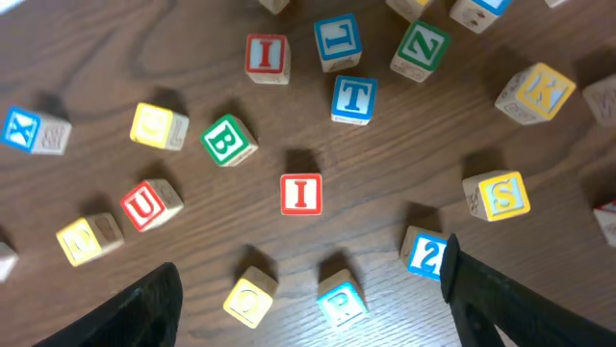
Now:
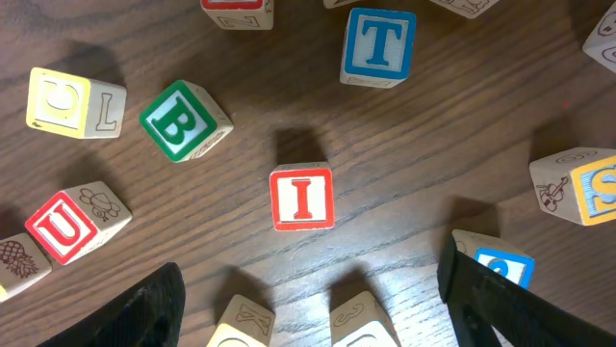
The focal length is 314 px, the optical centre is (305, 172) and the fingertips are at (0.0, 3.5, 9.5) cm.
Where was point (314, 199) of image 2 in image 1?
[309, 195]
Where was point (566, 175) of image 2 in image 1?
[477, 186]
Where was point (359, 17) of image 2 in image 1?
[341, 81]
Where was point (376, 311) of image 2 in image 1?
[351, 280]
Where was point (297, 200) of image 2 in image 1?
[298, 194]
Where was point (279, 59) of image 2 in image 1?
[291, 103]
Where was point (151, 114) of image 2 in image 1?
[207, 134]
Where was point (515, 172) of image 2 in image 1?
[452, 186]
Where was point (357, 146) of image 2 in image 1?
[341, 164]
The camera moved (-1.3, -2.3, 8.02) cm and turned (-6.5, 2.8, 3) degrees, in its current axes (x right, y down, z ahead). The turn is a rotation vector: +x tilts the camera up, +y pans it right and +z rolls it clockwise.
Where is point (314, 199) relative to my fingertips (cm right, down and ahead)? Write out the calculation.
Same point in image 1: (309, 195)
Lens distortion: small
Without the rotation = (309, 195) rotated by (6.5, -2.8, -3) degrees = (294, 160)
Shift in y = 160 - 199 = -39 px
Pixels from centre = 160 - 172 = -12 px
Depth = (focal length * move down - pixels from centre * move ahead) / shift = (314 * (-2.3) - (-12) * 8.02) / (-39) = (-722.2 - (-96.24)) / (-39) = -625.96 / (-39) = 16.1 cm
Right of the camera = (x - centre x) * depth / focal length = (314 - 305) * 16.1 / 314 = 0.5 cm
Down from the camera = (y - centre y) * depth / focal length = (199 - 172) * 16.1 / 314 = 1.4 cm
Offset = (right, down, depth) - fingertips = (0.5, 1.4, 16.1) - (0.0, 3.5, 9.5) = (0.5, -2.1, 6.6) cm
Would closing now pinch that exact spot? no
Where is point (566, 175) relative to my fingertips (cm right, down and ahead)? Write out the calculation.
Same point in image 1: (477, 186)
Lens distortion: small
Without the rotation = (477, 186) rotated by (6.5, -2.8, -3) degrees = (458, 142)
Shift in x = 458 - 566 = -108 px
Pixels from centre = 458 - 305 = 153 px
Depth = (focal length * move right - pixels from centre * move ahead) / shift = (314 * (-1.3) - 153 * 8.02) / (-108) = (-408.2 - 1227.06) / (-108) = -1635.26 / (-108) = 15.1 cm
Right of the camera ~ 12.8 cm
Down from the camera ~ 0.2 cm
Offset = (right, down, depth) - fingertips = (12.8, 0.2, 15.1) - (0.0, 3.5, 9.5) = (12.8, -3.3, 5.6) cm
Would closing now pinch that exact spot? no
